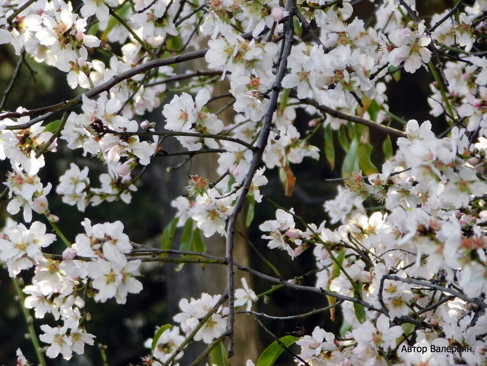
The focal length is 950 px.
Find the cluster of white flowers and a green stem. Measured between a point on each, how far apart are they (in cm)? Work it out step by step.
Cluster of white flowers: at (67, 275), depth ≈ 66.0 cm
Green stem: at (442, 90), depth ≈ 80.3 cm
Difference in the image plane ≈ 32.8 cm
Depth difference = 80.3 − 66.0 = 14.3 cm
Distance = √(difference in the image plane² + depth difference²) = √(32.8² + 14.3²) = 35.8 cm
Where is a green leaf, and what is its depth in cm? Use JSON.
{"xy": [334, 277], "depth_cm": 83.8}
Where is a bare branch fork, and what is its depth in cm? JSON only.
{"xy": [260, 143], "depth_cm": 66.4}
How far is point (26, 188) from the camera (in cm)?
70.2
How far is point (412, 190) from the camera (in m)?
0.75
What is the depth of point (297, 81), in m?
0.70
